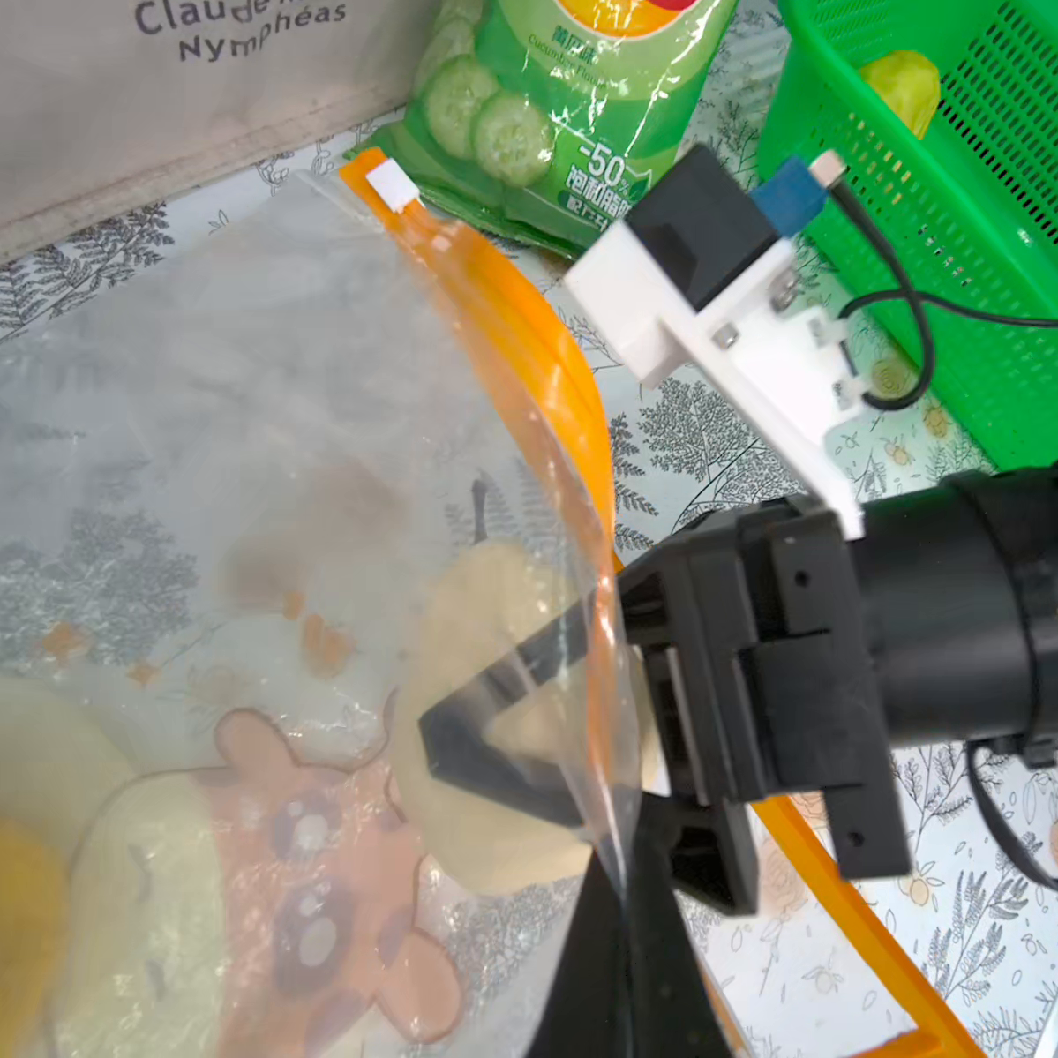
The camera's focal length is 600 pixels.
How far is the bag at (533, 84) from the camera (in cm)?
26.8
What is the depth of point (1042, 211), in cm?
46.4
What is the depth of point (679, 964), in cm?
6.8
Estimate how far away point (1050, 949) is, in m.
0.293
